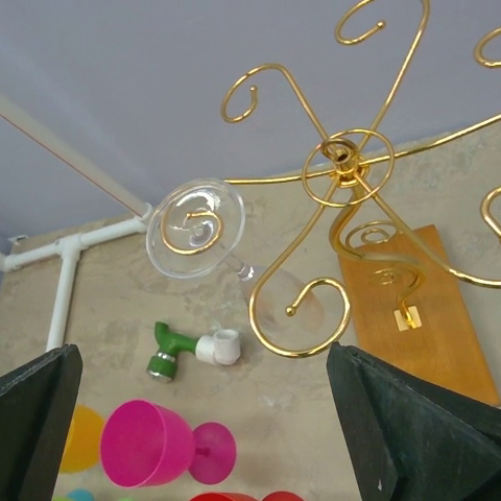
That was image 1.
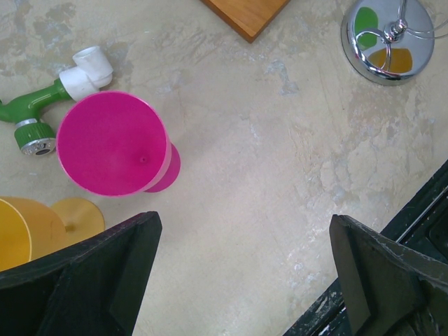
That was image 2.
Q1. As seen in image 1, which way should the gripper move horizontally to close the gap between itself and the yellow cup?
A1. Left.

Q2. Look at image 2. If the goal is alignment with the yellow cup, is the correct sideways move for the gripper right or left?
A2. Left.

